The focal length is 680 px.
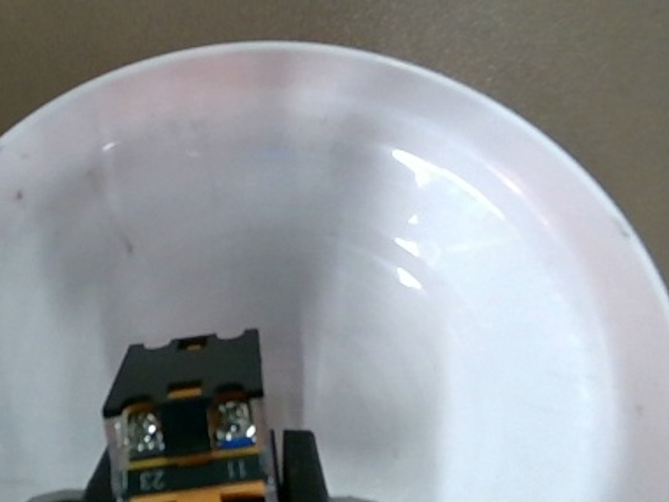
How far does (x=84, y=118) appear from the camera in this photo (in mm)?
141

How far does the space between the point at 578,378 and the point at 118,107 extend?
122mm

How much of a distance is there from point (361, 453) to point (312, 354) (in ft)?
0.092

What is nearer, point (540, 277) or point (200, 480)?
point (200, 480)

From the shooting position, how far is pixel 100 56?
0.151 m

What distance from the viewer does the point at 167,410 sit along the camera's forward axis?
0.386 feet

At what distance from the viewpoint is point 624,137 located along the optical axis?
16.2 cm

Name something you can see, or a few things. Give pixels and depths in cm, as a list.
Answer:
- pale pink plate (400,256): 16.0 cm
- orange switch (198,473): 11.8 cm

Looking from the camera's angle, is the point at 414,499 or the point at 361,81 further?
the point at 414,499

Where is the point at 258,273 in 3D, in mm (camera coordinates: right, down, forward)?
(-18, 5, 160)

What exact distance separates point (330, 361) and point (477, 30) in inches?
3.31

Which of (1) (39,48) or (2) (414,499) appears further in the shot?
(2) (414,499)

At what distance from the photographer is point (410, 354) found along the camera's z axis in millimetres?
165

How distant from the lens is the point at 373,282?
162 mm

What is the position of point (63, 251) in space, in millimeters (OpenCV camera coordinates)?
(-64, 0, 154)

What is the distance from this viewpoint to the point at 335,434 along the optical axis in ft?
0.553

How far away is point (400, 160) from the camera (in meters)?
0.153

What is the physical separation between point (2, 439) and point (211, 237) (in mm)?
74
